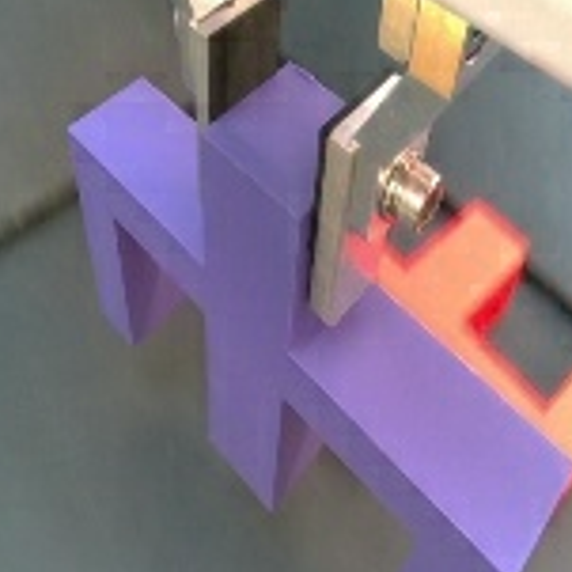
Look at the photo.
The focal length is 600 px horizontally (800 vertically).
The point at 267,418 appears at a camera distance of 7.5 in.
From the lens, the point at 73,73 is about 12.6 in away.
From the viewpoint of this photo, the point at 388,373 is 6.5 in away.
